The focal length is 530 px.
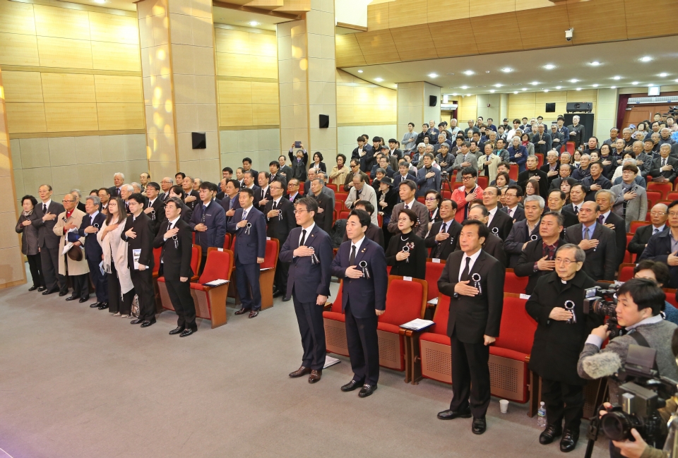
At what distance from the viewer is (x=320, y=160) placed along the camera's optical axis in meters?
11.0

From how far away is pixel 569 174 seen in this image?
7.92 meters

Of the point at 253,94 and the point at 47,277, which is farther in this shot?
the point at 253,94

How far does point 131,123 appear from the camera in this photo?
477 inches

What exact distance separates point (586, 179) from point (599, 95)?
1802cm

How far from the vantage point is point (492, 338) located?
12.1ft

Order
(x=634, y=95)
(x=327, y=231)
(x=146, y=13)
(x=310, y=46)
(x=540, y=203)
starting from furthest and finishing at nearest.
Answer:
(x=634, y=95), (x=310, y=46), (x=146, y=13), (x=327, y=231), (x=540, y=203)

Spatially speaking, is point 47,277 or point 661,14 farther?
point 661,14

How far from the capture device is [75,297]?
7879mm

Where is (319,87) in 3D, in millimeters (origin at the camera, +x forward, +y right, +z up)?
(13547, -496, 3605)

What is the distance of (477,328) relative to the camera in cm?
378

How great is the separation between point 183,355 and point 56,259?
3725mm

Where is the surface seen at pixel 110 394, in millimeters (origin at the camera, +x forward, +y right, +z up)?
(4785, -2059, -1490)

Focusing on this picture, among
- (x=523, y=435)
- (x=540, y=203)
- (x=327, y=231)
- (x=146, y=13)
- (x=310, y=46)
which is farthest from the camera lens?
(x=310, y=46)

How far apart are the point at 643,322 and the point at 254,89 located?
14.0 metres

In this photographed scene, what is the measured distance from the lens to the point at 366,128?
1995 cm

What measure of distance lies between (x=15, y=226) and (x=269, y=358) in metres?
5.99

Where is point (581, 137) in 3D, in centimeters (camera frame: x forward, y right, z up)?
(1598, 730, 274)

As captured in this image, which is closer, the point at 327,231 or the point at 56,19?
the point at 327,231

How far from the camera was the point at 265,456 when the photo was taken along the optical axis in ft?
12.2

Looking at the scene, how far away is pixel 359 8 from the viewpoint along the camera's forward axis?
15.1 meters

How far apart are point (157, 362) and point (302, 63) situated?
964 centimetres

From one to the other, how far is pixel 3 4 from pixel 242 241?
7.44 m
